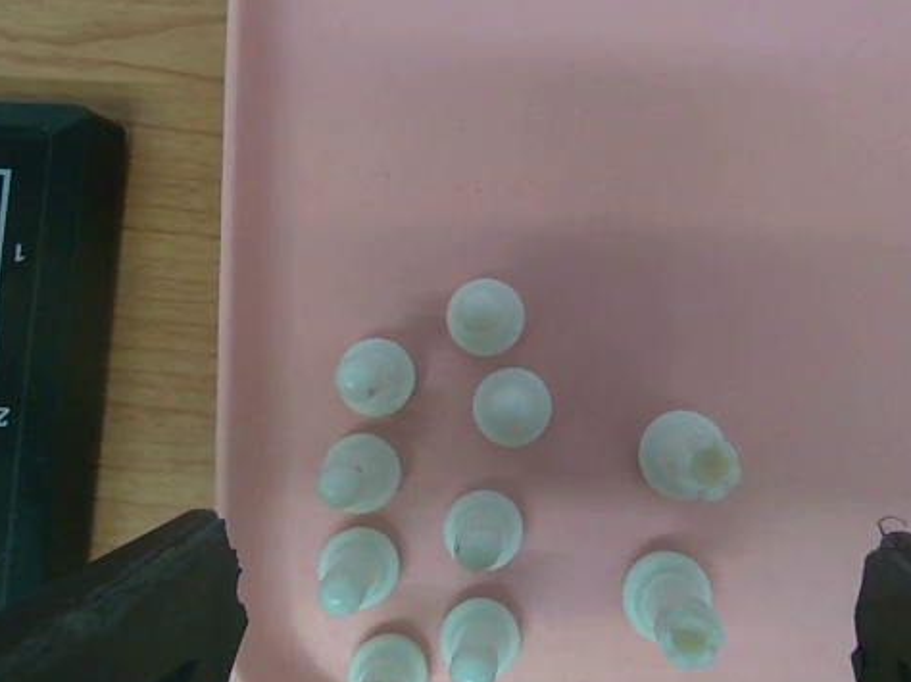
From the wrist camera view, how far is the pink tray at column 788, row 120 from the fingertips?
(A) 24.1 centimeters
(B) 5.3 centimeters
(C) 11.3 centimeters

C

From the wrist camera view, how far is the white pawn at column 387, row 673 from the fingertips?
(A) 1.9 centimeters
(B) 2.9 centimeters
(C) 6.8 centimeters
(D) 4.4 centimeters

C

